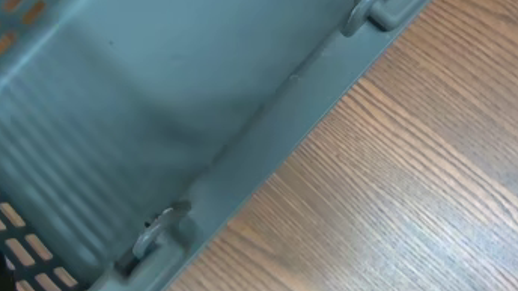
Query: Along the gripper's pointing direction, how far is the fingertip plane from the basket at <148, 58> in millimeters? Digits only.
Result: 339
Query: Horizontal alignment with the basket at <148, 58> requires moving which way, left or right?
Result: left
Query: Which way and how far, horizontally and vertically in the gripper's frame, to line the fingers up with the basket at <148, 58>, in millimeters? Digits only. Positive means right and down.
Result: [-95, 82]
